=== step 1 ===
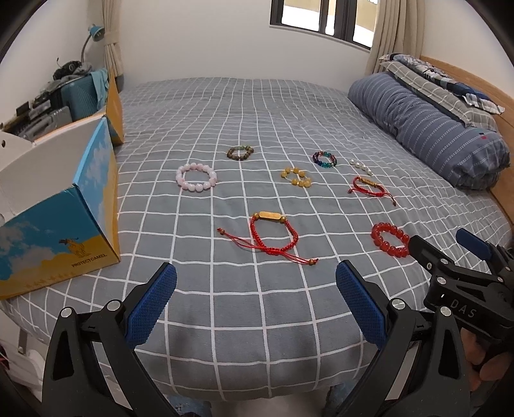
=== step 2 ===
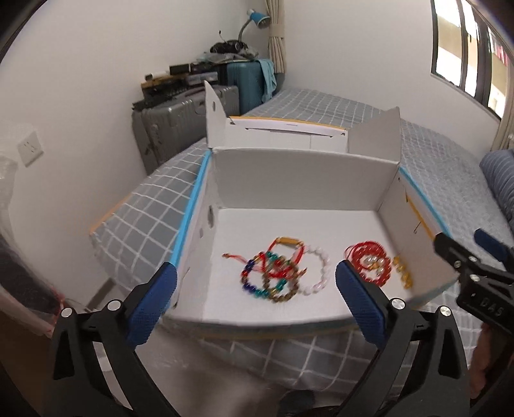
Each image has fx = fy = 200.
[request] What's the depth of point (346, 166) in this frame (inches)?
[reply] 11.6
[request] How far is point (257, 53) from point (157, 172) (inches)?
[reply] 35.5
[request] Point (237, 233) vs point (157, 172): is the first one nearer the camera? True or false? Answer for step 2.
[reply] true
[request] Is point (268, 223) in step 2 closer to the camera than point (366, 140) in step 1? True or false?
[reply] true
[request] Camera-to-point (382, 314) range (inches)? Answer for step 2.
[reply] 2.4
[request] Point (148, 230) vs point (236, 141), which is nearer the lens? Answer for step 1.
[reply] point (148, 230)
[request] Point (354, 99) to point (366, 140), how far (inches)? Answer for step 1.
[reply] 21.8
